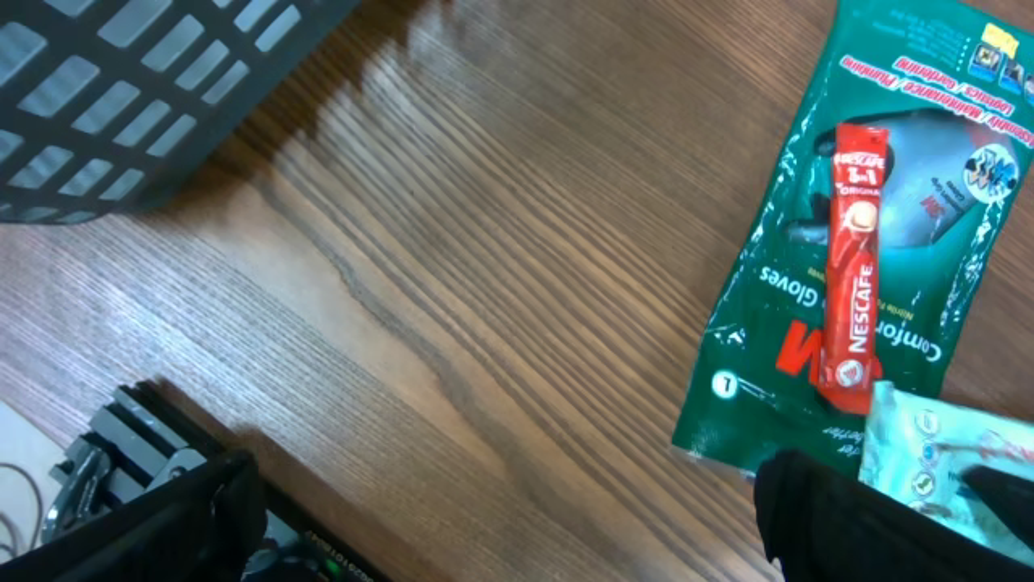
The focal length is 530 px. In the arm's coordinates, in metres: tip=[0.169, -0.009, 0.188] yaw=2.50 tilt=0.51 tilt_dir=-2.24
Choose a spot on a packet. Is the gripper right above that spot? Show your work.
Packet: at (924, 70)
Where the gripper would land: (511, 370)
Offset right in the picture ≈ 0.228 m
Offset up in the picture ≈ 0.168 m
Picture right, in the arm's axes = (cos(yaw), sin(yaw)) = (cos(2.50), sin(2.50)) = (-0.801, 0.598)
Picture up, in the arm's axes = (-sin(yaw), cos(yaw)) = (-0.598, -0.801)
Move = offset right × picture right + offset up × picture up = 0.228 × (-0.801, 0.598) + 0.168 × (-0.598, -0.801) = (-0.283, 0.002) m
Target = tip + move = (0.169, -0.009) + (-0.283, 0.002) = (-0.114, -0.007) m
Length of the move = √((-0.283)² + 0.002²) = 0.283 m
Lined up (within 0.02 m)? 0.283 ≥ 0.02, so no
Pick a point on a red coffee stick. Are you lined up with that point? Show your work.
Red coffee stick: at (860, 160)
Where the gripper would land: (511, 370)
Offset right in the picture ≈ 0.189 m
Offset up in the picture ≈ 0.116 m
Picture right, in the arm's axes = (cos(yaw), sin(yaw)) = (cos(2.50), sin(2.50)) = (-0.801, 0.598)
Picture up, in the arm's axes = (-sin(yaw), cos(yaw)) = (-0.598, -0.801)
Move = offset right × picture right + offset up × picture up = 0.189 × (-0.801, 0.598) + 0.116 × (-0.598, -0.801) = (-0.221, 0.020) m
Target = tip + move = (0.169, -0.009) + (-0.221, 0.020) = (-0.052, 0.011) m
Length of the move = √((-0.221)² + 0.020²) = 0.222 m
Lined up (within 0.02 m)? 0.222 ≥ 0.02, so no
